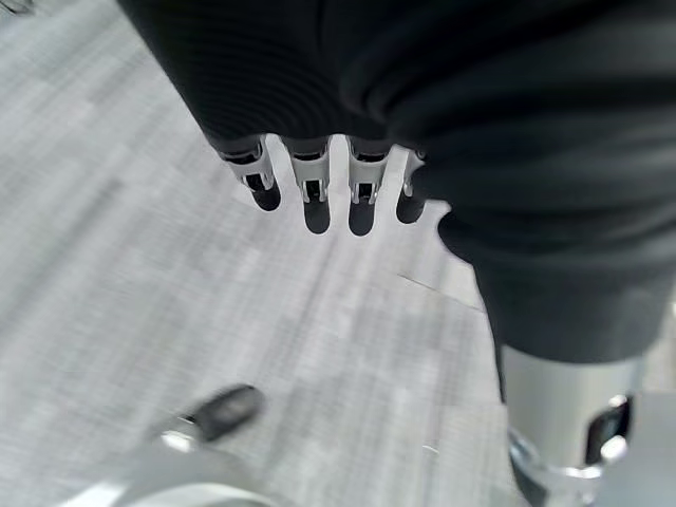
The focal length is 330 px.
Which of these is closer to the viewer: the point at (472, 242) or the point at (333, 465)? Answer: The point at (472, 242).
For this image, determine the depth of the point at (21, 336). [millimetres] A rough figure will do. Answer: About 478 millimeters.
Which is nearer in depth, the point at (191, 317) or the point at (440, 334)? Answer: The point at (191, 317).
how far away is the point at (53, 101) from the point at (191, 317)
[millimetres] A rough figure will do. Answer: About 495 millimeters.
